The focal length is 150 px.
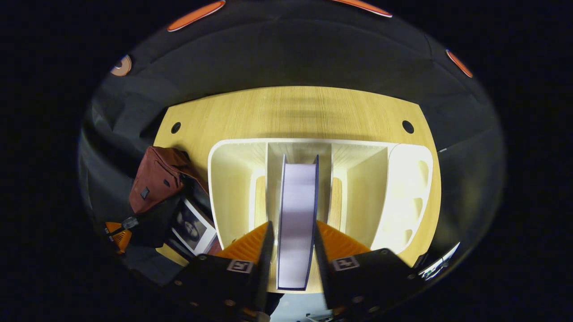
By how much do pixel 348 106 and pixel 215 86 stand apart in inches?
17.09

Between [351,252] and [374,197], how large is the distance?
6.11 inches

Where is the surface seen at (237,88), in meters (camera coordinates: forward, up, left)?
(0.403, 0.290, 0.165)

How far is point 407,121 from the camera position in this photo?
1.180ft

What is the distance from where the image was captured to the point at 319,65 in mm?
272

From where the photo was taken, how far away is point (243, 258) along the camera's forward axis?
76 mm

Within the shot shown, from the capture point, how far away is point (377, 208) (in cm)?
18.4

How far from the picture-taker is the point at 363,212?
0.761ft

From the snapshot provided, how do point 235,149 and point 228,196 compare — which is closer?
point 235,149

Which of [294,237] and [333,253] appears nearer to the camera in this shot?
[333,253]

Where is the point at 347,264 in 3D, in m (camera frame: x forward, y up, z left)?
(0.058, -0.064, -0.034)

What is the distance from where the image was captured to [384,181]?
17.3 cm

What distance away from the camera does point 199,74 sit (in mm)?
273

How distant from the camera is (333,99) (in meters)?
0.40

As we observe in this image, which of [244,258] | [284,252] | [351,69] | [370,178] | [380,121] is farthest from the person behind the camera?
[380,121]

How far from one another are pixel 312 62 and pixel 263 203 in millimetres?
412

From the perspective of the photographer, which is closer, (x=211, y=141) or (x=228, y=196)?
(x=228, y=196)

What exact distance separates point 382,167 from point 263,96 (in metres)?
0.41

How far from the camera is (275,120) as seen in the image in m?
0.39

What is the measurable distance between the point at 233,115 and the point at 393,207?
0.48 m

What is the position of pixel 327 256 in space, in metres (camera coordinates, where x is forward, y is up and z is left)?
(0.077, -0.070, -0.027)

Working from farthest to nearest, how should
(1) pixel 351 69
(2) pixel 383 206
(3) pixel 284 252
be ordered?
(1) pixel 351 69 > (2) pixel 383 206 > (3) pixel 284 252

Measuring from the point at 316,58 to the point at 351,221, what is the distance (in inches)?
16.88
